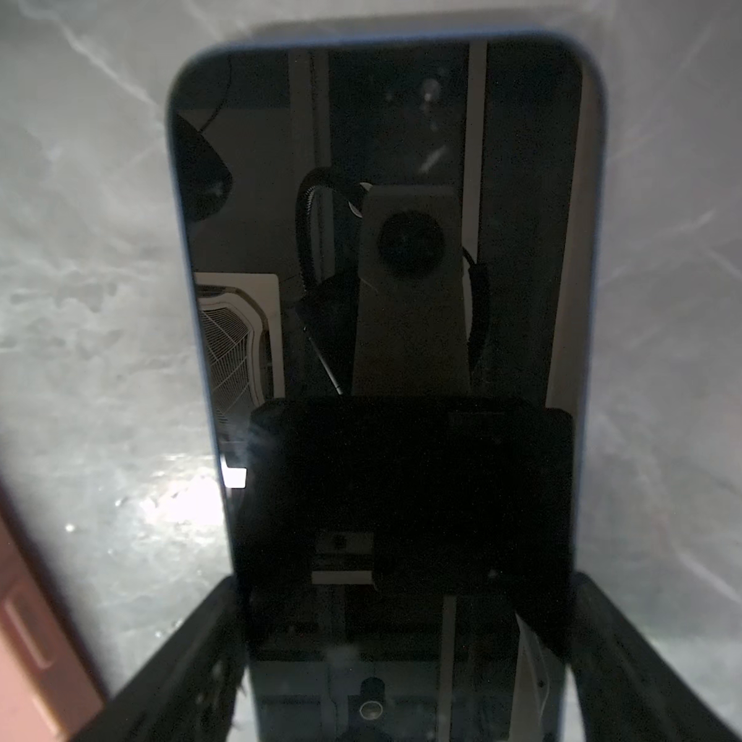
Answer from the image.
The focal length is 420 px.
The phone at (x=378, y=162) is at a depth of 80 millimeters.
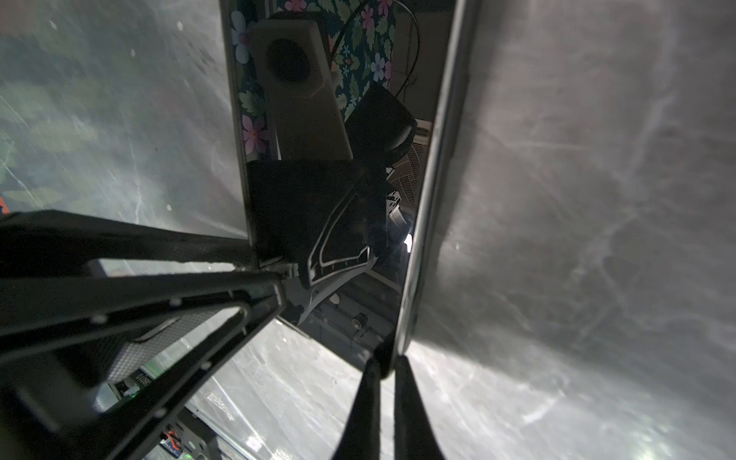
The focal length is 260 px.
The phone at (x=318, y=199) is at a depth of 93 millimeters.
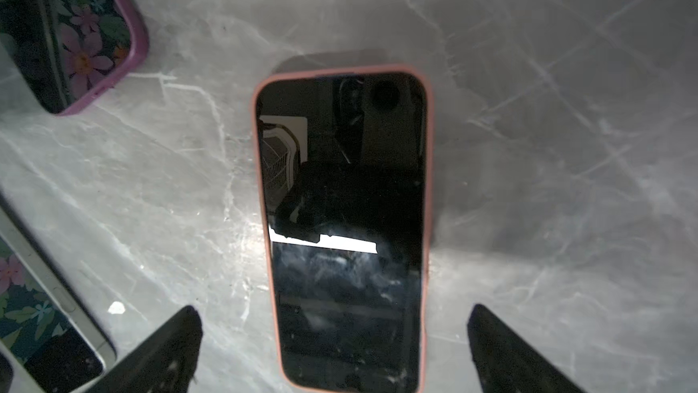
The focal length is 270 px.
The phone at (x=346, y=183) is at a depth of 113 millimeters.
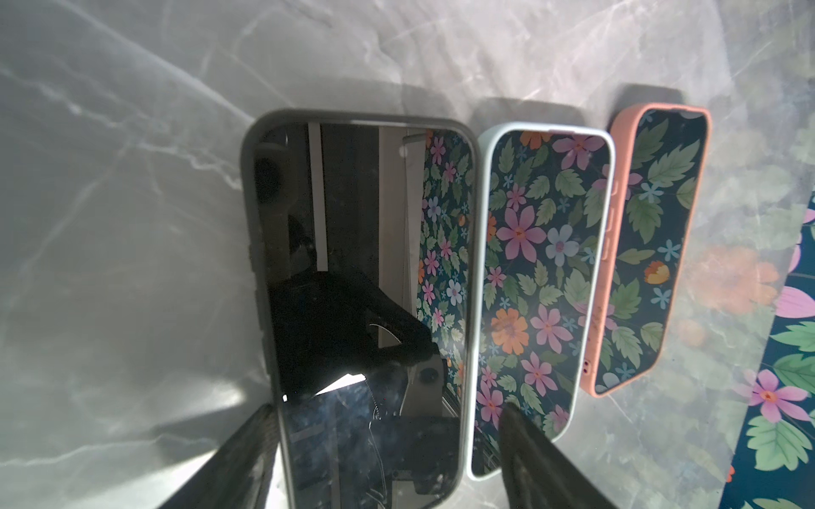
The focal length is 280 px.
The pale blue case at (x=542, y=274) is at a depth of 129 millimeters.
